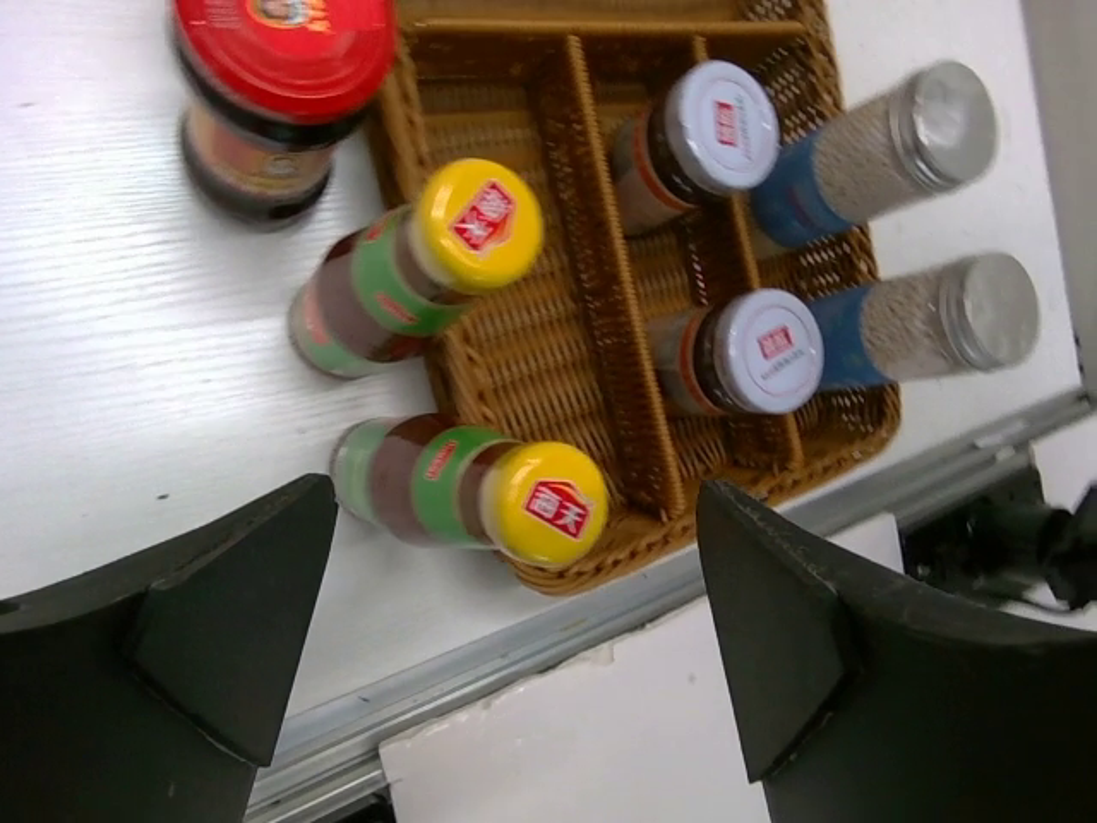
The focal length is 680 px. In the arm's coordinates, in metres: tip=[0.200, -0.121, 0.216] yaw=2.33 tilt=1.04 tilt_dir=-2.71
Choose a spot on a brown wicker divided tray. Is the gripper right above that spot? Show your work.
Brown wicker divided tray: at (527, 90)
Going straight down, the gripper lands at: (390, 482)
Offset right in the picture ≈ 0.100 m
Offset up in the picture ≈ 0.216 m
Picture right, in the arm's axes = (cos(yaw), sin(yaw)) = (cos(2.33), sin(2.33)) = (-0.688, 0.725)
Picture up, in the arm's axes = (-sin(yaw), cos(yaw)) = (-0.725, -0.688)
Move = offset right × picture right + offset up × picture up = 0.100 × (-0.688, 0.725) + 0.216 × (-0.725, -0.688) = (-0.225, -0.076) m
Goal = tip + move = (0.200, -0.121) + (-0.225, -0.076) = (-0.025, -0.197) m
Length of the move = √((-0.225)² + (-0.076)²) = 0.237 m
Lined up (within 0.02 m)? 0.237 ≥ 0.02, so no
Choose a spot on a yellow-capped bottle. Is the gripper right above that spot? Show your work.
Yellow-capped bottle: at (398, 278)
Going straight down, the gripper lands at: (390, 482)
Offset right in the picture ≈ -0.012 m
Offset up in the picture ≈ 0.058 m
Picture right, in the arm's axes = (cos(yaw), sin(yaw)) = (cos(2.33), sin(2.33)) = (-0.688, 0.725)
Picture up, in the arm's axes = (-sin(yaw), cos(yaw)) = (-0.725, -0.688)
Move = offset right × picture right + offset up × picture up = -0.012 × (-0.688, 0.725) + 0.058 × (-0.725, -0.688) = (-0.034, -0.049) m
Goal = tip + move = (0.200, -0.121) + (-0.034, -0.049) = (0.166, -0.170) m
Length of the move = √((-0.034)² + (-0.049)²) = 0.060 m
Lined up (within 0.02 m)? 0.060 ≥ 0.02, so no
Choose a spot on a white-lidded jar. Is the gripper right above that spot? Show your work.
White-lidded jar: at (703, 144)
Going straight down, the gripper lands at: (390, 482)
Offset right in the picture ≈ 0.146 m
Offset up in the picture ≈ 0.155 m
Picture right, in the arm's axes = (cos(yaw), sin(yaw)) = (cos(2.33), sin(2.33)) = (-0.688, 0.725)
Picture up, in the arm's axes = (-sin(yaw), cos(yaw)) = (-0.725, -0.688)
Move = offset right × picture right + offset up × picture up = 0.146 × (-0.688, 0.725) + 0.155 × (-0.725, -0.688) = (-0.213, -0.001) m
Goal = tip + move = (0.200, -0.121) + (-0.213, -0.001) = (-0.013, -0.122) m
Length of the move = √((-0.213)² + (-0.001)²) = 0.213 m
Lined up (within 0.02 m)? 0.213 ≥ 0.02, so no
